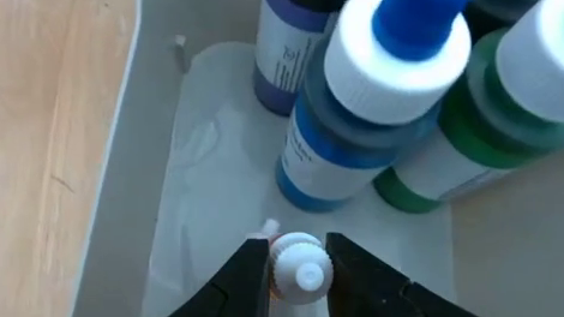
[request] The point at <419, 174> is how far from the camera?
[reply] 135 millimetres.
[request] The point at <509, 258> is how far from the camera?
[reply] 140 millimetres.
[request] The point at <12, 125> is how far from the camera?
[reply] 162 millimetres.
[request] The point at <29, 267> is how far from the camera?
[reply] 142 millimetres.
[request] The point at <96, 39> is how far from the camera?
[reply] 183 millimetres.
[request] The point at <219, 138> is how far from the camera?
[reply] 170 millimetres.
